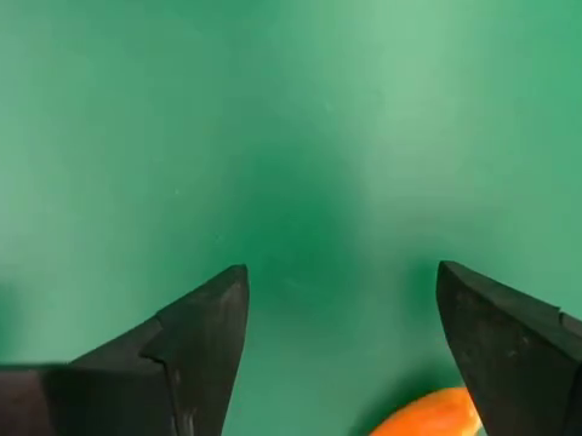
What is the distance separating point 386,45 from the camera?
4.52 inches

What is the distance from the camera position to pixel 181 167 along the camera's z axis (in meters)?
0.120

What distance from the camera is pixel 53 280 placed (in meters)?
0.124

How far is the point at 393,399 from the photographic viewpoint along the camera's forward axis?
122 mm

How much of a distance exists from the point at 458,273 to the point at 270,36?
0.085 meters

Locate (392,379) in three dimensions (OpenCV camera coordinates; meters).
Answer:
(0.032, 0.050, 0.122)

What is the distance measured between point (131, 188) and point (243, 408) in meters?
0.078

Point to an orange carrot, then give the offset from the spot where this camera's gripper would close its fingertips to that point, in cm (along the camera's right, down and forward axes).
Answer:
(427, 416), offset (2.6, 3.8, 0.1)

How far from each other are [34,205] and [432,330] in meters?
0.129

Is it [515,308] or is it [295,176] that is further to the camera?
[295,176]

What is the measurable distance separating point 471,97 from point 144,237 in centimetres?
10.7

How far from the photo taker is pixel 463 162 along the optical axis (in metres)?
0.116

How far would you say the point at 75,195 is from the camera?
0.399ft

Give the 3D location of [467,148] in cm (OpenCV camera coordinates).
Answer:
(5.3, -2.1, 11.6)

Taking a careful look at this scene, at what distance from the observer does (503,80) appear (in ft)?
0.376

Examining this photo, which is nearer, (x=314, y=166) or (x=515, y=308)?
(x=515, y=308)

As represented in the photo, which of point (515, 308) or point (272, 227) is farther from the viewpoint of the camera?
point (272, 227)

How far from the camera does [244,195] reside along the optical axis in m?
0.119
